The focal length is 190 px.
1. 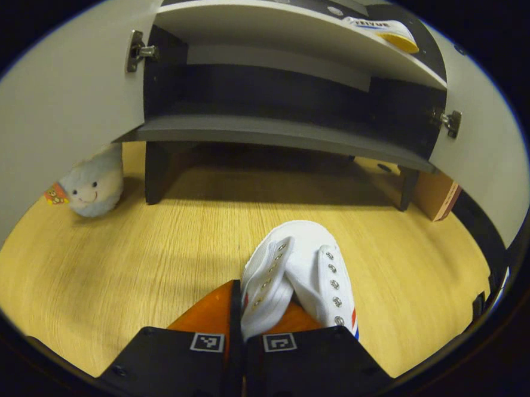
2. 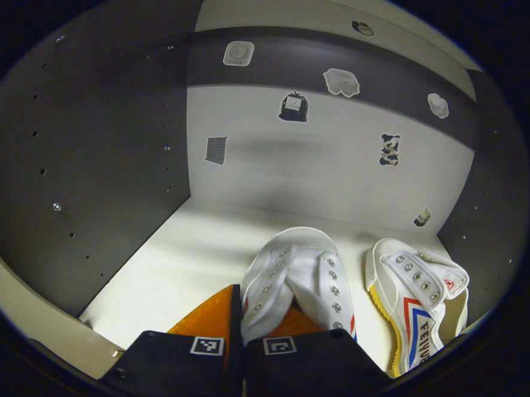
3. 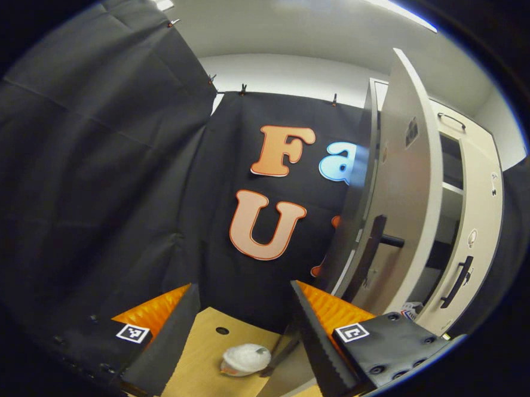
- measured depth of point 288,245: 790 mm
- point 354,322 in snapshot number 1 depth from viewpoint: 76 mm
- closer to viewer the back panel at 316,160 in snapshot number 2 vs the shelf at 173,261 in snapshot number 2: the shelf
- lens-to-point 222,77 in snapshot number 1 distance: 312 mm
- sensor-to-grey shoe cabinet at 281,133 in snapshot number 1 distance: 190 mm
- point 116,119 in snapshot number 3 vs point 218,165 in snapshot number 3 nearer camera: point 116,119 in snapshot number 3
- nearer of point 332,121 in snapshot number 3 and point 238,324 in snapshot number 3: point 238,324 in snapshot number 3
